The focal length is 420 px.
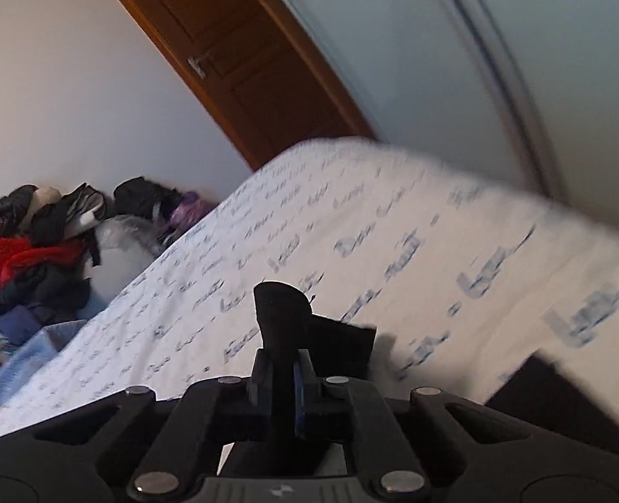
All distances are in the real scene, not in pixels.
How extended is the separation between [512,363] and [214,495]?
153 millimetres

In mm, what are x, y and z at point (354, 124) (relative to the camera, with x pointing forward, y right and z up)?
(1457, 168, 461)

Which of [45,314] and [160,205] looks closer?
[45,314]

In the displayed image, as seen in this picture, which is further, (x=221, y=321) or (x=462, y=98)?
(x=462, y=98)

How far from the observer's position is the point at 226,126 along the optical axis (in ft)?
7.642

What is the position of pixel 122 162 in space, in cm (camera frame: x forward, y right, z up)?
(222.2, -108.7, 53.2)

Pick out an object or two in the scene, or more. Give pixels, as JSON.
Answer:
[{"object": "black cloth", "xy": [283, 318]}]

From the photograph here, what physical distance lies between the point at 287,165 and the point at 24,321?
1.646 m

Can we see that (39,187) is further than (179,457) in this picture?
Yes

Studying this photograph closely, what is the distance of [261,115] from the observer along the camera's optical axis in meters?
2.368

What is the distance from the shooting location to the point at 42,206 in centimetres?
191.3

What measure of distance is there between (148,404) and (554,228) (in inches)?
8.31

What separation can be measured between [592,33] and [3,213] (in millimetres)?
2348

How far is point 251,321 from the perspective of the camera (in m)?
0.340

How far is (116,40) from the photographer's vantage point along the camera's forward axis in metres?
2.024

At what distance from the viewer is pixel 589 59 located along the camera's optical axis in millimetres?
451

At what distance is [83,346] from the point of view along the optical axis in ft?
1.910

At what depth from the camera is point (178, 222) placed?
6.880 feet
